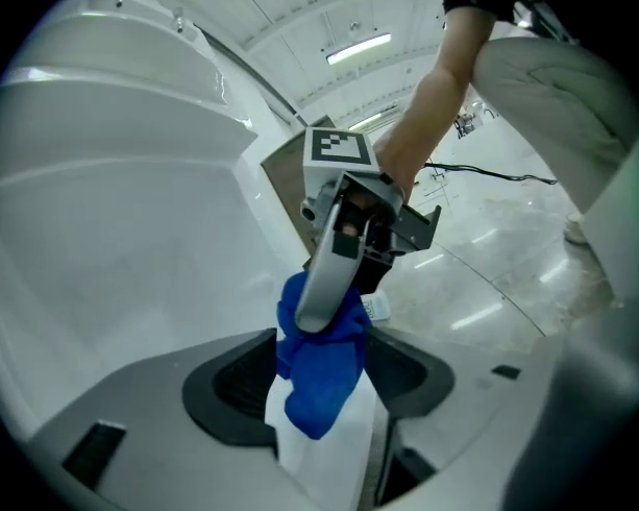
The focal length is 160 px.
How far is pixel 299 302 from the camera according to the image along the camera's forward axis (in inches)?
4.35

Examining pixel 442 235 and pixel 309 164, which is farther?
pixel 442 235

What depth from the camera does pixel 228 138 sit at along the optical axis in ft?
0.478

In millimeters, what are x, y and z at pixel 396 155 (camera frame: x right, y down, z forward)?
(77, -99, 132)

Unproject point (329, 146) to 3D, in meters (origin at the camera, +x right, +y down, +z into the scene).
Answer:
(0.009, -0.097, 0.123)

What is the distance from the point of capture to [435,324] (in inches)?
9.44

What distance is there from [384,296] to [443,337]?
5.79 inches

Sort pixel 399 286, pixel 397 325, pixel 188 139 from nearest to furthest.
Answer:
pixel 188 139 < pixel 397 325 < pixel 399 286

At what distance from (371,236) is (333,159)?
8.5cm

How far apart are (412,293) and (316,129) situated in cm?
38.9

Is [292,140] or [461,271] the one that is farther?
[292,140]

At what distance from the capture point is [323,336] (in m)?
0.110

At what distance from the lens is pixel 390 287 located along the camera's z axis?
1.408 ft

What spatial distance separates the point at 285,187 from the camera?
2.868ft

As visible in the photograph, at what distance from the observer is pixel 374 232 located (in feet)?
0.511

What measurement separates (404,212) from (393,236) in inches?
1.05

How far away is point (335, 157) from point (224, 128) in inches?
5.18

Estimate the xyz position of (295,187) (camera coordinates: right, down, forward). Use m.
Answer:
(-0.138, -0.395, 0.859)

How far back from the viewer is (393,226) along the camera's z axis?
134 mm

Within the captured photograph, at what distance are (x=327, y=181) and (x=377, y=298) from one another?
0.275 metres

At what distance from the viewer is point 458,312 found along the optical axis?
0.228 metres

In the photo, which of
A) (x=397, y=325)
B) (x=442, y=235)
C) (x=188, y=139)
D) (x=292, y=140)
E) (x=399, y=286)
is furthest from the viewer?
(x=292, y=140)

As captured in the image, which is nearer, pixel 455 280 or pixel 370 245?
pixel 370 245
